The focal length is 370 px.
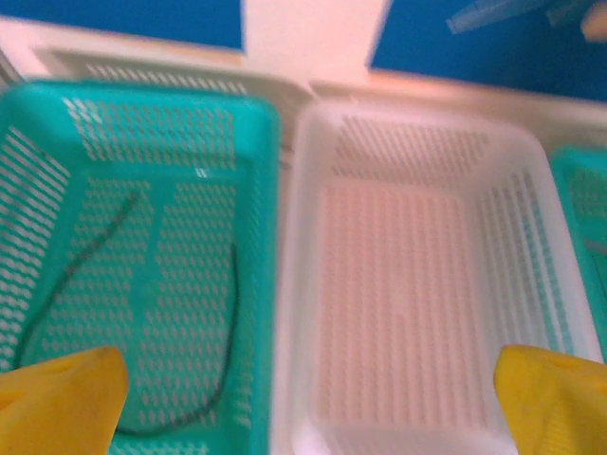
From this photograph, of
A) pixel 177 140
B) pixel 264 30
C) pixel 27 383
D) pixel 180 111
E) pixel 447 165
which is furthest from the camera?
pixel 447 165

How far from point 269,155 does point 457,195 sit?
0.26 metres

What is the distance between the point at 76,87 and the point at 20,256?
169mm

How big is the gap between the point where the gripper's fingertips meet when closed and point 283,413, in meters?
0.19

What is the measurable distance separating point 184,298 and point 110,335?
76 millimetres

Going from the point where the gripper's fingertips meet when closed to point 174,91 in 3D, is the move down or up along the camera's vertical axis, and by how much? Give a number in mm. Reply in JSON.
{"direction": "up", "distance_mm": 168}

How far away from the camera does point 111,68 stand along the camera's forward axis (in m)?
0.40

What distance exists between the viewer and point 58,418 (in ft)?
0.23

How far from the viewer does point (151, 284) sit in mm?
383

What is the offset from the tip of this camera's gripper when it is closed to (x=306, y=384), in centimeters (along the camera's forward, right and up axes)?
(25.8, 0.1, -11.4)

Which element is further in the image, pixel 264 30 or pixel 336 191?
pixel 336 191

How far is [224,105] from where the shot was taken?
14.58 inches

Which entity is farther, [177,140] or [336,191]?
[336,191]

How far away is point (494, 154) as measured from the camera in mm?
418

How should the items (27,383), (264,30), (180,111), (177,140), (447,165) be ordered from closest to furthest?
(27,383)
(264,30)
(180,111)
(177,140)
(447,165)

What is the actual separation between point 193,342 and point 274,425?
0.464ft

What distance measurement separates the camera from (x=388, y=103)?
397mm

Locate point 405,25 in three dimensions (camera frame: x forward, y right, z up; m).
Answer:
(0.331, 0.091, 0.181)

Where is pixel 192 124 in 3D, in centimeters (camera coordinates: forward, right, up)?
(39.1, -11.8, 10.8)

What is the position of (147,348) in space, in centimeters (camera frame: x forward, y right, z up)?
(35.7, -15.1, -11.7)

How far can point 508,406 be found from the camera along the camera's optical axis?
89 mm

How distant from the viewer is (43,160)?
0.38 m

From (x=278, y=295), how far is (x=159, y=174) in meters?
0.23

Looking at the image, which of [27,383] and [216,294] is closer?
[27,383]

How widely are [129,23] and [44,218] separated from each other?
0.21 meters

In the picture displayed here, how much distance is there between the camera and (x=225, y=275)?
39.5 cm

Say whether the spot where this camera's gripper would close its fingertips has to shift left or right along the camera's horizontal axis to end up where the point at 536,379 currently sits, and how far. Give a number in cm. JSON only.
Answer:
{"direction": "right", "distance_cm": 4.8}
